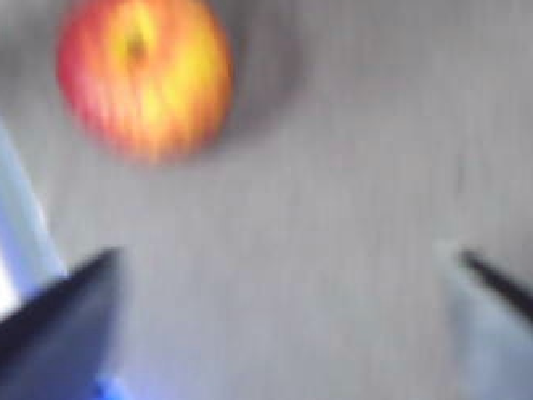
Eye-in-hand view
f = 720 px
Euclidean distance to the apple @ x=145, y=65 from fingertips = 18.5 cm
